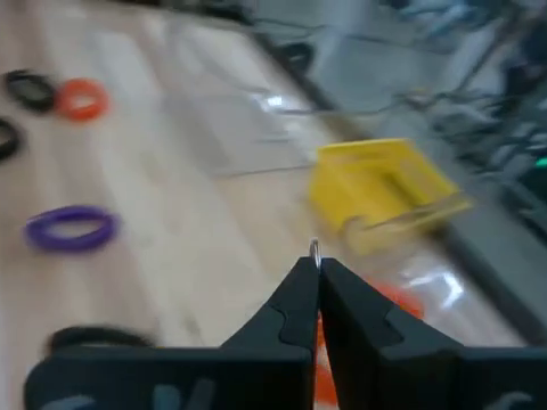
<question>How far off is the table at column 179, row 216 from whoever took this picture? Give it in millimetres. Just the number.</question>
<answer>314</answer>
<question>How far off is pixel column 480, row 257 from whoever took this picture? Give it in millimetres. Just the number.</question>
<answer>416</answer>
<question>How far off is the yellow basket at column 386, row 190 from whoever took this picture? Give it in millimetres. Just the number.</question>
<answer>446</answer>
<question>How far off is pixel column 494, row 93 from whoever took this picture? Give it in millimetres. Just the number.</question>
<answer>3093</answer>
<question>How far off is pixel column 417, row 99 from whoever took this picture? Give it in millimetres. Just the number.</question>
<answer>3179</answer>
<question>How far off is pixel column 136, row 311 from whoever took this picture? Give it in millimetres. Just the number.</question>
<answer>245</answer>
